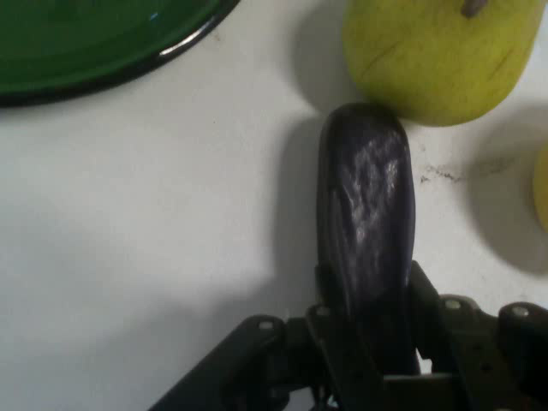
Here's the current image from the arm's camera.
- Estimate depth: the surface at [235, 203].
- The camera is 21.4 centimetres from the surface at [235, 203].
- How far back from the lens is the pear near [437, 56]?
- Close to 17.2 centimetres.
- Is the surface at [193, 77] less than 9 centimetres away from where the picture was taken? True or false?
- false
- Depth to the surface at [354, 131], please.
- The camera is 18.8 centimetres from the surface at [354, 131].
- Depth estimate for the surface at [312, 214], please.
- Somewhere near 22.0 centimetres.
- What depth would a depth sensor at the camera report for the surface at [287, 205]?
- Close to 21.9 centimetres.
